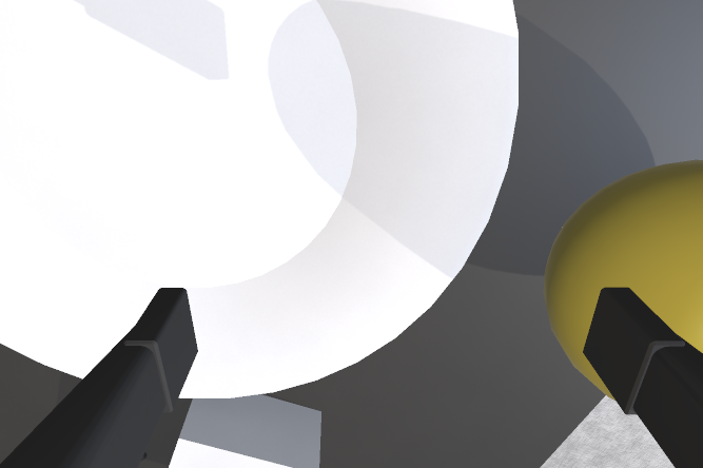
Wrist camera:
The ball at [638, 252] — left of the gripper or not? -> no
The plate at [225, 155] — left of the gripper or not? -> yes
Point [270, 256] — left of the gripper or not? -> yes
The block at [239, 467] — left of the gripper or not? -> yes
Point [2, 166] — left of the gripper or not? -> yes
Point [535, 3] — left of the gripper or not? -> no
